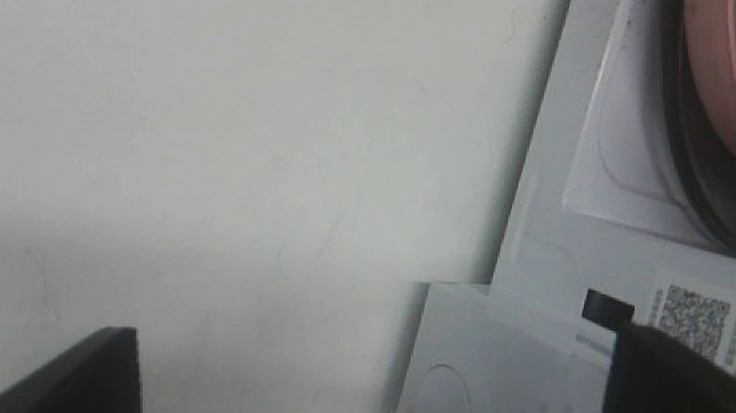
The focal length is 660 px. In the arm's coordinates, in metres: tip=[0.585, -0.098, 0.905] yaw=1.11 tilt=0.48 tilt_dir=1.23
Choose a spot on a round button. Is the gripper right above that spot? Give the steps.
Round button: at (442, 407)
Going straight down, the gripper lands at: (175, 173)
Error right in the image ≈ 0.092 m
Error up in the image ≈ -0.103 m
Image right, in the arm's axes = (cos(yaw), sin(yaw)) = (cos(1.11), sin(1.11)) = (0.445, 0.896)
Image up, in the arm's axes = (-sin(yaw), cos(yaw)) = (-0.896, 0.445)
Move = error right × image right + error up × image up = 0.092 × (0.445, 0.896) + (-0.103) × (-0.896, 0.445) = (0.133, 0.037) m
New position = tip + move = (0.585, -0.098) + (0.133, 0.037) = (0.718, -0.061) m
Length of the move = √(0.133² + 0.037²) = 0.138 m
Lined up (within 0.02 m)? 0.138 ≥ 0.02, so no
